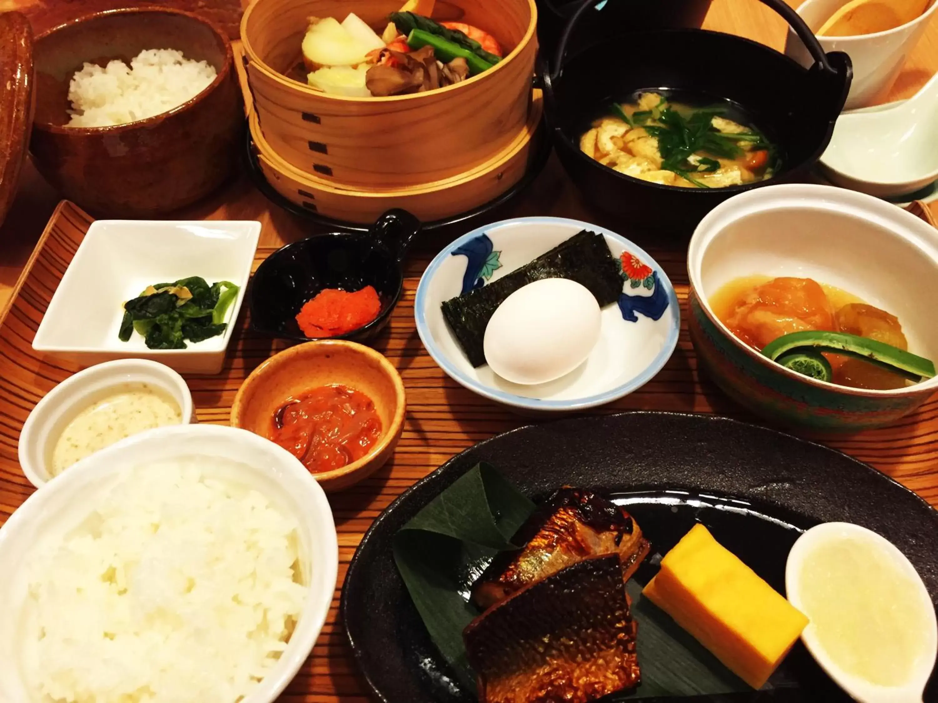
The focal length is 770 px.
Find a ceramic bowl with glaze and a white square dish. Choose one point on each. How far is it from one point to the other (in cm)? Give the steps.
Ceramic bowl with glaze: at (620, 322), depth: about 39.4 cm
White square dish: at (136, 270), depth: about 42.0 cm
Gap in the image plane: about 26.2 cm
Depth gap = 42.0 - 39.4 = 2.6 cm
Distance = sqrt(gap in the image plane^2 + depth gap^2) = sqrt(26.2^2 + 2.6^2) = 26.3 cm
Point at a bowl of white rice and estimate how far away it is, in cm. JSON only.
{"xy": [135, 111], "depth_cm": 44.5}
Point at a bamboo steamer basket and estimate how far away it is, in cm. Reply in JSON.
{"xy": [406, 197], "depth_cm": 39.9}
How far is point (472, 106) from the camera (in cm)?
38.2
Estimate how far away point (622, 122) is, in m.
0.47
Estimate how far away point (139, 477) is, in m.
0.29
